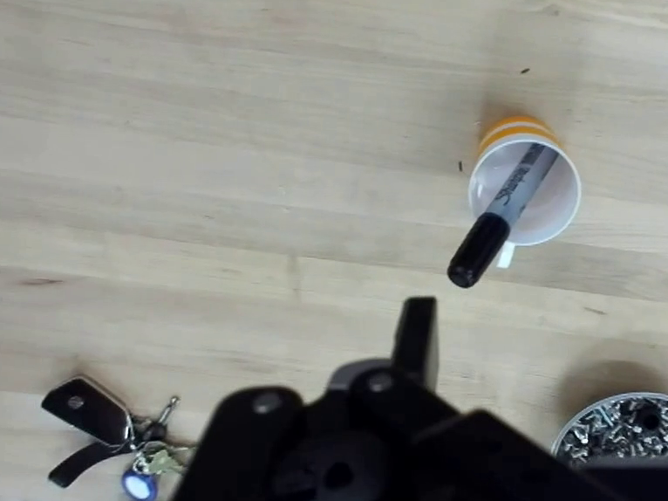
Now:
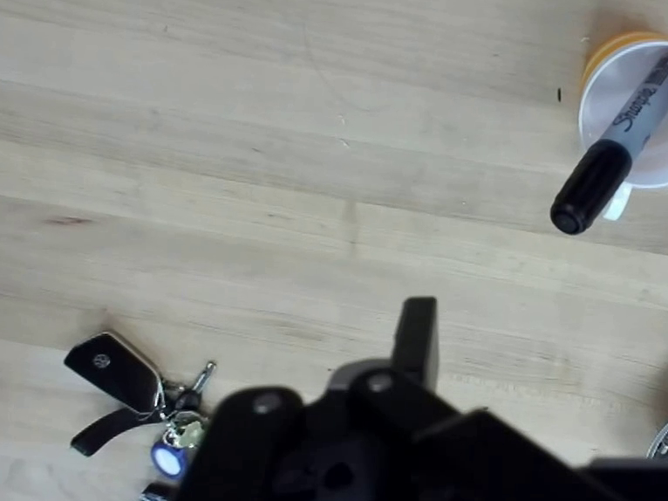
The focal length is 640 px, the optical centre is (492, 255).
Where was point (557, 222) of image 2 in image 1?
[452, 279]
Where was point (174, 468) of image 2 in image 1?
[144, 492]
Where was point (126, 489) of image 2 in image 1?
out of view
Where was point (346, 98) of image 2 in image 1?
[285, 173]
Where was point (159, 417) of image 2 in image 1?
[129, 448]
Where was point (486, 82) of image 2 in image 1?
[400, 157]
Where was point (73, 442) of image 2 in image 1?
[51, 475]
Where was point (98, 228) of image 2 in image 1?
[69, 287]
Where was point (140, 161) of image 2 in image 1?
[107, 229]
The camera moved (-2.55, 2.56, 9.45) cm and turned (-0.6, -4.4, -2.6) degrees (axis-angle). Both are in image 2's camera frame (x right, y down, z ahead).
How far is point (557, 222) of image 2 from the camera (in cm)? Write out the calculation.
Match in image 1: (452, 279)
Lens distortion: small
Corrected for the turn = (452, 279) rotated by (0.6, 4.4, 2.6) degrees = (500, 272)
Parallax in x = 500 − 557 = -57 px
Pixels from centre = 500 − 492 = 8 px
Depth = (focal length × move right − pixels from centre × move ahead) / parallax = (640 × (-2.55) − 8 × 9.45) / (-57) = (-1632 − 75.6) / (-57) = -1707.6 / (-57) = 30.0 cm
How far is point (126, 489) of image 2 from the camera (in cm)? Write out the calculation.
Match in image 1: out of view, so can't triangulate
Estimated depth ≈ 57.1 cm
